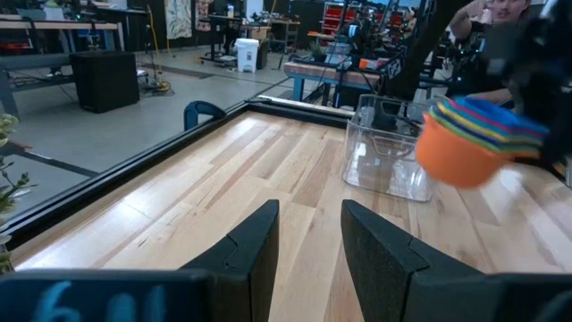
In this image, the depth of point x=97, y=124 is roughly 2.76 m.
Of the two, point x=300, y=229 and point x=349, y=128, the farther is point x=349, y=128.
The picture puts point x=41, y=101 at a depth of 3.18 m.
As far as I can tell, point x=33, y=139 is 2.37 m from the camera.
